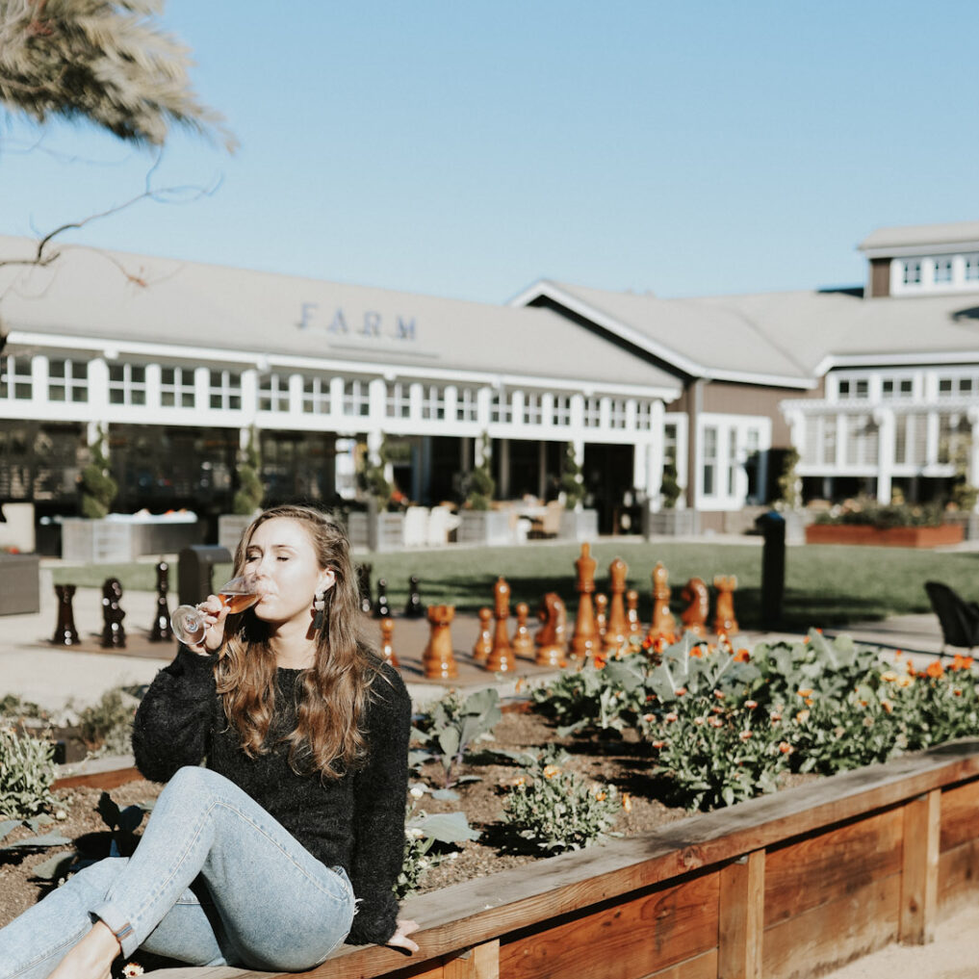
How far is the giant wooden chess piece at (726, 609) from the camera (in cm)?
953.1
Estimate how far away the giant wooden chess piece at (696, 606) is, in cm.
977.3
